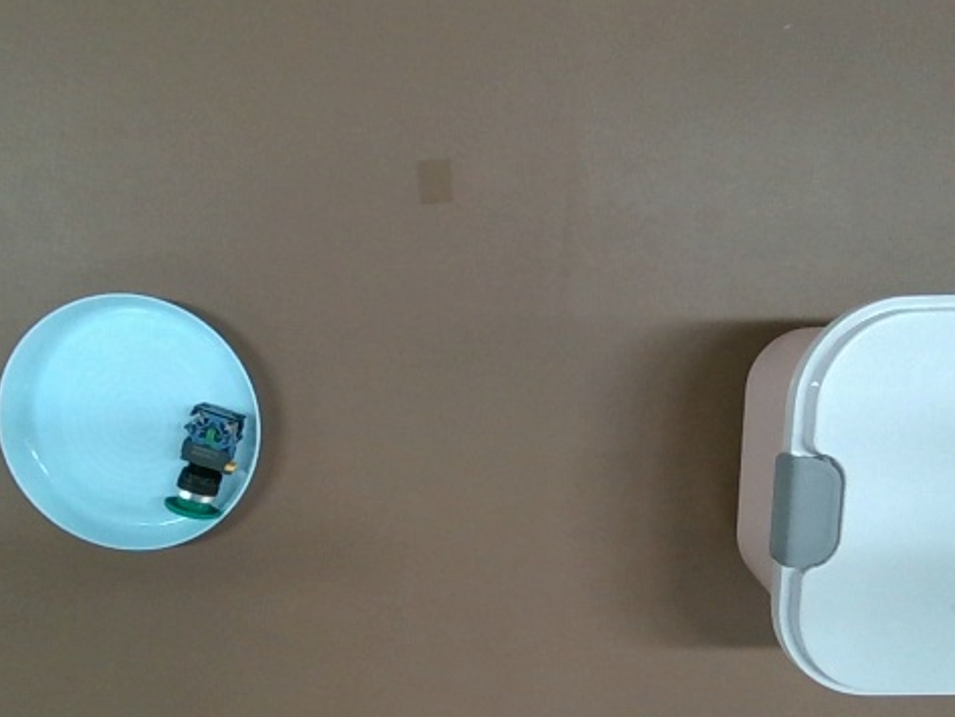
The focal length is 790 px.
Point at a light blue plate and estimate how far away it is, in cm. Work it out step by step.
Pixel: (101, 384)
Edges: (128, 295), (128, 548)
Apparent size = 548 − 295 = 253 px
True size ≈ 18.3 cm
Distance from the camera = focal length × true size ÷ apparent size = 790 × 18.3 ÷ 253 = 57.1 cm
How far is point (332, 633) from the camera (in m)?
0.608
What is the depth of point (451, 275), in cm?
56.3
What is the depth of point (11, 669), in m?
0.604
